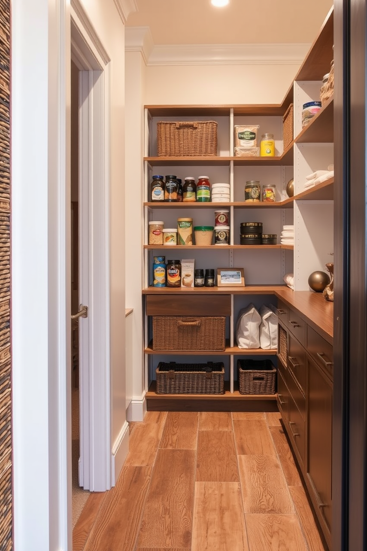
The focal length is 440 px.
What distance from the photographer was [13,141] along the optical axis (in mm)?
1314

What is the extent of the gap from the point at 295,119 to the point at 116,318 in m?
1.74

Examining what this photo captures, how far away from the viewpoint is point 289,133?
308 cm

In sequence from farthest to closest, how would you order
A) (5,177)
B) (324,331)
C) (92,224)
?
(92,224)
(324,331)
(5,177)

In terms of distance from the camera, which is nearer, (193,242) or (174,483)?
(174,483)

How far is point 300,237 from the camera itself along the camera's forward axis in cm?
290

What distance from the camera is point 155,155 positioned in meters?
3.58

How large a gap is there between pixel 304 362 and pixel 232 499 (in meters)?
0.76

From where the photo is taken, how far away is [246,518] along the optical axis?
202 cm

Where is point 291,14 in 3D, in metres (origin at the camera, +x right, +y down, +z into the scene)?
(0.72, -1.73, 2.84)

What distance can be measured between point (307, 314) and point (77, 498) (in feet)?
4.66

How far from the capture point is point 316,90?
112 inches

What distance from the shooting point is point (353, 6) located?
2.46 feet

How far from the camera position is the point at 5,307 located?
127cm

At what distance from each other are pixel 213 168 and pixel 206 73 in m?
0.75

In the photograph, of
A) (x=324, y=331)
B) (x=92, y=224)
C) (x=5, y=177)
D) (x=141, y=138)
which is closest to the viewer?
(x=5, y=177)

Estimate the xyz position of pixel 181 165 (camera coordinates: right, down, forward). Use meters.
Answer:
(-0.01, -0.89, 3.52)

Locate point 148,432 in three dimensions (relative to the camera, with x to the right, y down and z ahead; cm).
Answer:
(-23, 104, 295)

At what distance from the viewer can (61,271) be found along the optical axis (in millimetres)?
1471

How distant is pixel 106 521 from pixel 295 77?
8.91ft

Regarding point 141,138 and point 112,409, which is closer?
point 112,409

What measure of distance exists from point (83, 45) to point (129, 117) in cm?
127

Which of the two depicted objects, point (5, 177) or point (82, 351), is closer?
point (5, 177)
